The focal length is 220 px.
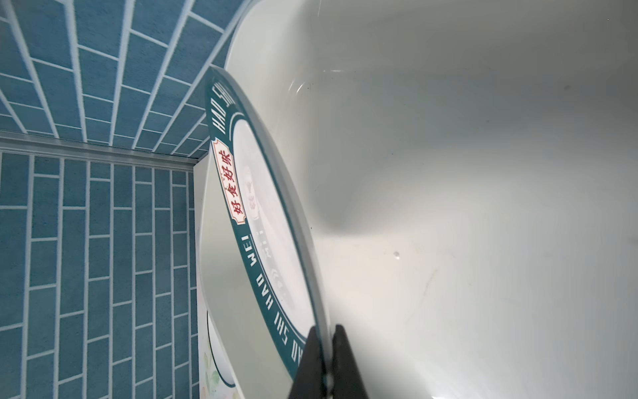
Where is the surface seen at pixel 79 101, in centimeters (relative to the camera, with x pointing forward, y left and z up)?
(36.0, 39.2, 16.1)

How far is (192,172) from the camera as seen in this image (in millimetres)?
680

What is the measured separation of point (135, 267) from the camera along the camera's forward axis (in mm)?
574

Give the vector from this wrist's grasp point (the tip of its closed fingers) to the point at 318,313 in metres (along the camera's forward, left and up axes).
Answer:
(-0.020, 0.001, 0.018)

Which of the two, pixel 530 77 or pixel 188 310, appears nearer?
pixel 530 77

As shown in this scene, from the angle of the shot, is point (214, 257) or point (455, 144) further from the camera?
point (214, 257)

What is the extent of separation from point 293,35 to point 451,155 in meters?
0.18

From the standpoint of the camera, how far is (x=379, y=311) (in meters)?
0.20

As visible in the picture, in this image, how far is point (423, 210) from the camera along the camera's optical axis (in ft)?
0.57

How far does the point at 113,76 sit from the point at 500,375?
0.52 meters

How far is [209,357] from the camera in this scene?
0.54 m

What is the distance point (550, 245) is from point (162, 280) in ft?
2.51

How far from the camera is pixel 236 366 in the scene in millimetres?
228

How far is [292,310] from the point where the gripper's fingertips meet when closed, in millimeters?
57

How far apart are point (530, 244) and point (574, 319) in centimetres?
3.9

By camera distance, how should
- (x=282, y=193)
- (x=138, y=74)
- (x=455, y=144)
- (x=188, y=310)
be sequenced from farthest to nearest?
(x=188, y=310) > (x=138, y=74) > (x=455, y=144) > (x=282, y=193)

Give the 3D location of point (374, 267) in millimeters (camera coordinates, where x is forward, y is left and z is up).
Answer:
(208, -47, -51)

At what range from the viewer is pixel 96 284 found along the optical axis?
520 millimetres

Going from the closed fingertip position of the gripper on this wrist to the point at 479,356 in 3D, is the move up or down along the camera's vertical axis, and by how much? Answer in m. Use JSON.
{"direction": "down", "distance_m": 0.042}

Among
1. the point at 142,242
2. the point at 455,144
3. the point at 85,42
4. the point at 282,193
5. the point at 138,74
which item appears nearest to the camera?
the point at 282,193

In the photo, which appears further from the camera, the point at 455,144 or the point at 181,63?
the point at 181,63

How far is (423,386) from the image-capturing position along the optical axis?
6.95 inches

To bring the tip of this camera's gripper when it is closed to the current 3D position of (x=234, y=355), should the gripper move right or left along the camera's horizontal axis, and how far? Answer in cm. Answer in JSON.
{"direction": "left", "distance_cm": 9.4}

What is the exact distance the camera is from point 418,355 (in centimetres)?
17.9

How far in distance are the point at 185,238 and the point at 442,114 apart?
0.71 meters

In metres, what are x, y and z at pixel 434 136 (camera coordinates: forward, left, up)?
(0.170, -0.083, 0.051)
